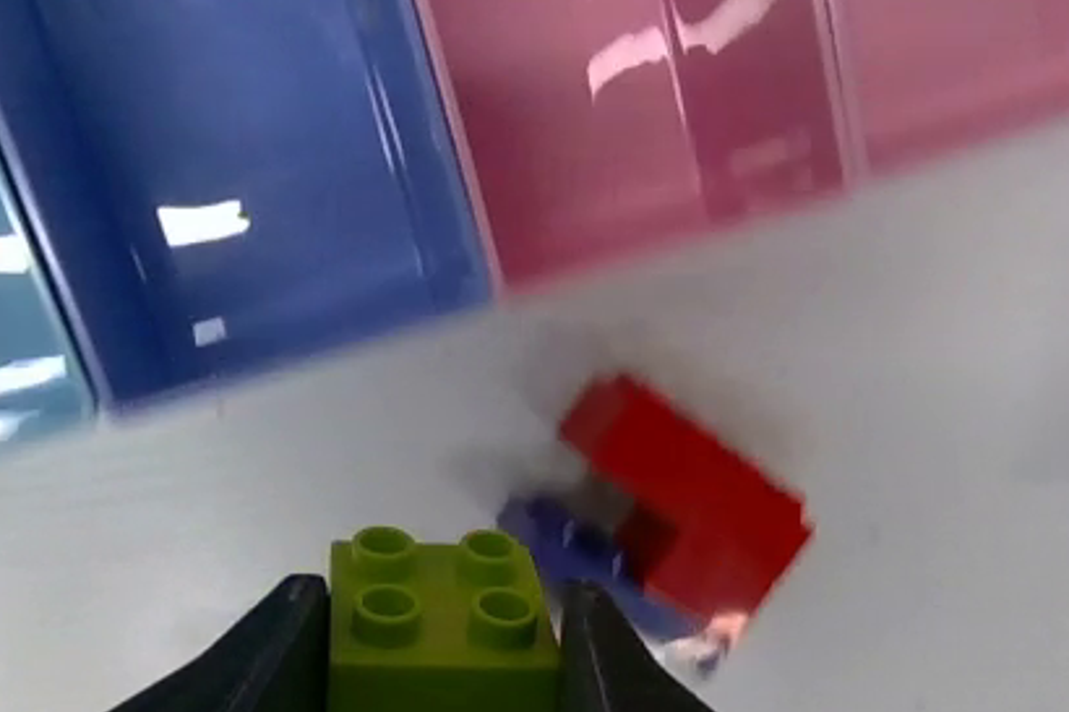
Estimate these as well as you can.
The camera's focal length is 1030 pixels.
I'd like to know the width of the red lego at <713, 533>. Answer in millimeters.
38 millimeters
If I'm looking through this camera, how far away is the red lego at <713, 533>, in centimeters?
25.7 centimeters
